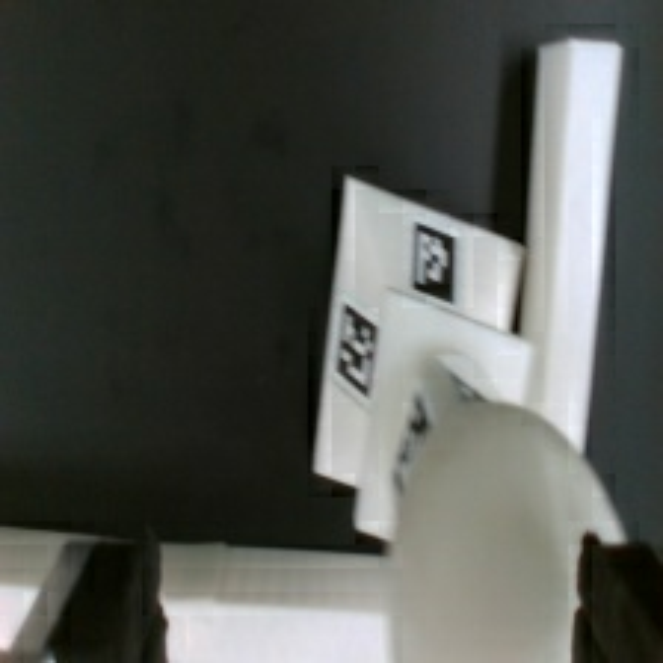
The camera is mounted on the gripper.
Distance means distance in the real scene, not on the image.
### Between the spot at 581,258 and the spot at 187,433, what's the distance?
The estimated distance from the spot at 187,433 to the spot at 581,258 is 19.2 cm.

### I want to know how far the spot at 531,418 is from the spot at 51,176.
From the spot at 531,418 to the spot at 51,176 it is 21.7 cm.

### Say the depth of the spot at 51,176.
The camera depth at the spot at 51,176 is 22.2 cm.

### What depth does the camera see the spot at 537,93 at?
The spot at 537,93 is at a depth of 22.0 cm.

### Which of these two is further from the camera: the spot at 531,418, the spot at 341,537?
In this photo, of the spot at 531,418 and the spot at 341,537, the more distant one is the spot at 341,537.

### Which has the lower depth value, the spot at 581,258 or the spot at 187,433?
Of the spot at 581,258 and the spot at 187,433, the shallower in depth is the spot at 581,258.

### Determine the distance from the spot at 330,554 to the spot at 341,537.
The spot at 330,554 and the spot at 341,537 are 0.9 cm apart.

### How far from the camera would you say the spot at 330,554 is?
The photo places the spot at 330,554 at a depth of 24.7 cm.

